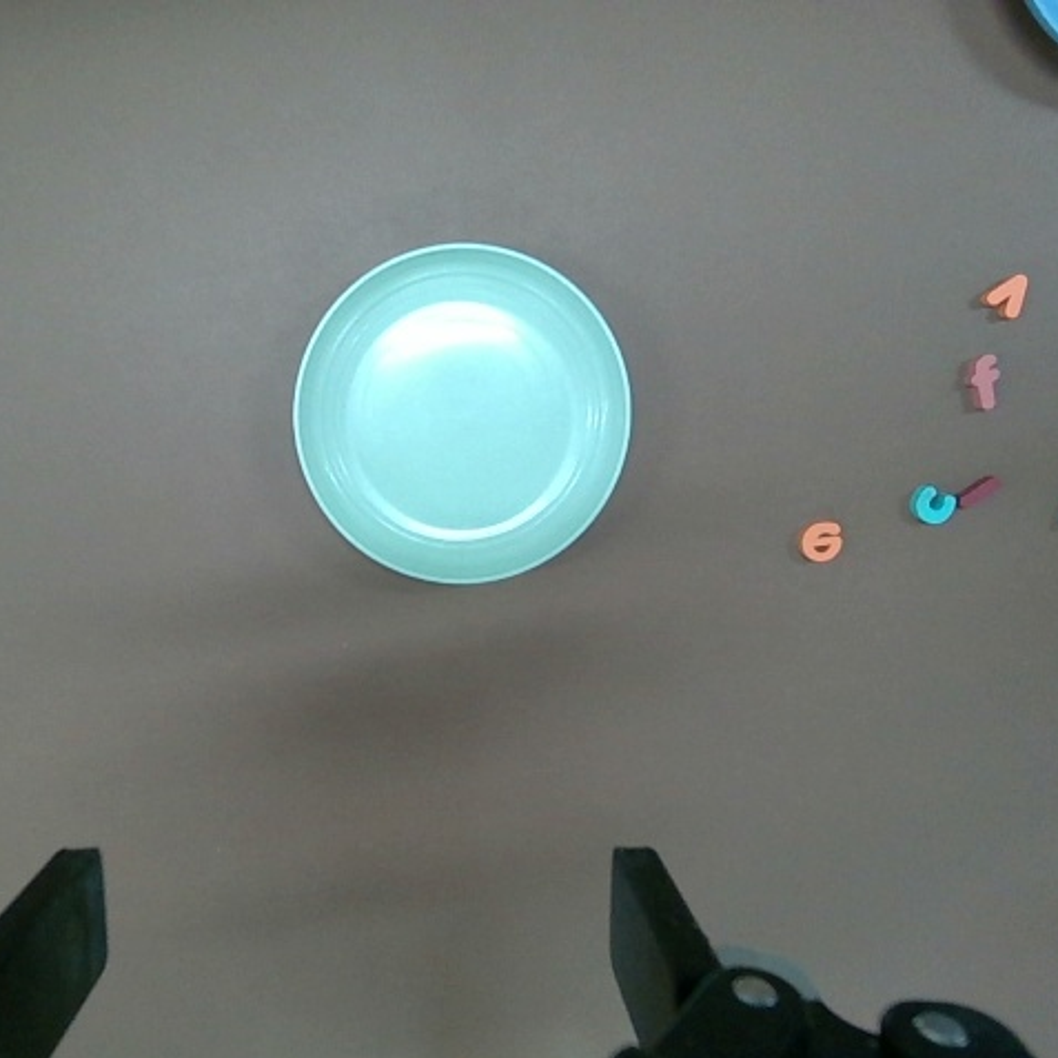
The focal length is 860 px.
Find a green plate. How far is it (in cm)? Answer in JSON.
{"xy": [464, 413], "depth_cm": 51.9}
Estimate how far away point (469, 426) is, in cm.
52.0
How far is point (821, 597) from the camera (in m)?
0.549
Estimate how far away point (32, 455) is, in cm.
52.5
